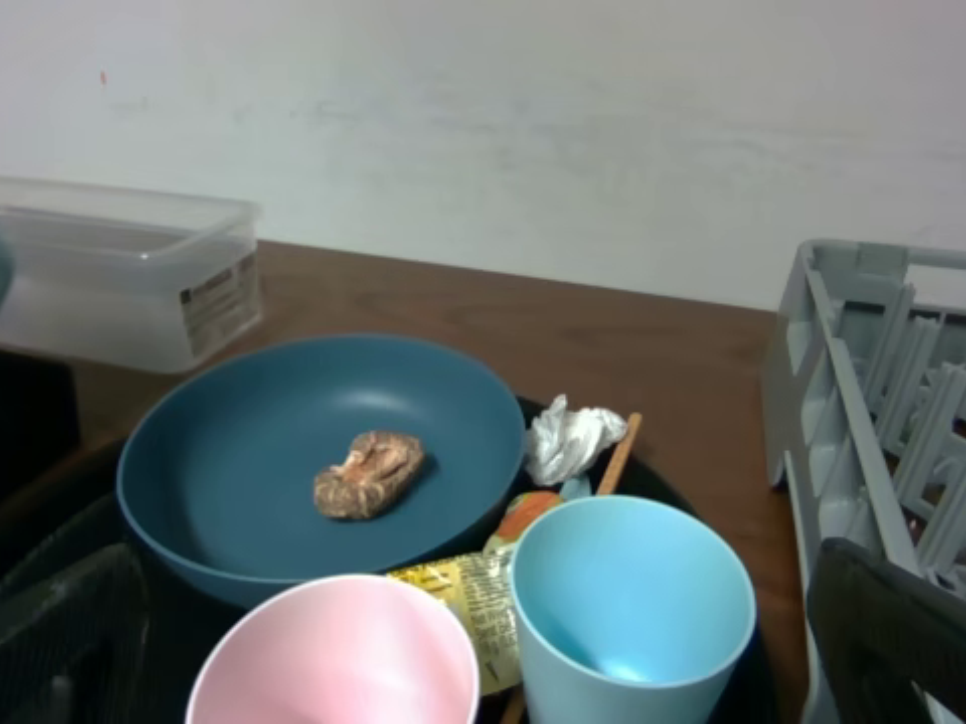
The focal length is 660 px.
On which side of the gripper does the blue plate near (230, 445) appear in the picture, right or left?
left
State whether the gripper appears to the left or right of the pink cup in the photo.
right
to bring the pink cup to the blue plate near (230, 445), closer to camera or farther from camera?
farther
Considering only the image's vertical axis, to reach the pink cup, which way does the blue plate near (230, 445) need to move?
down
